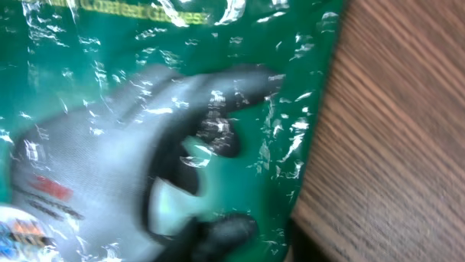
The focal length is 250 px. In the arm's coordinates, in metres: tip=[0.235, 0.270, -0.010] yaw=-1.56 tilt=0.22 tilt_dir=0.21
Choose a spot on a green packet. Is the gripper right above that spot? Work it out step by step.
Green packet: at (162, 93)
Spot straight below the gripper: (242, 225)
Gap right in the picture ≈ -0.029 m
Gap up in the picture ≈ 0.050 m
Picture right, in the arm's axes = (cos(yaw), sin(yaw)) = (cos(-1.56), sin(-1.56)) = (0.011, -1.000)
Picture up, in the arm's axes = (-sin(yaw), cos(yaw)) = (1.000, 0.011)
Move = gap right × picture right + gap up × picture up = -0.029 × (0.011, -1.000) + 0.050 × (1.000, 0.011) = (0.050, 0.030) m
Goal = tip + move = (0.235, 0.270) + (0.050, 0.030) = (0.285, 0.300) m
Distance to move = √(0.050² + 0.030²) = 0.058 m
Lined up (within 0.02 m)? 0.058 ≥ 0.02, so no
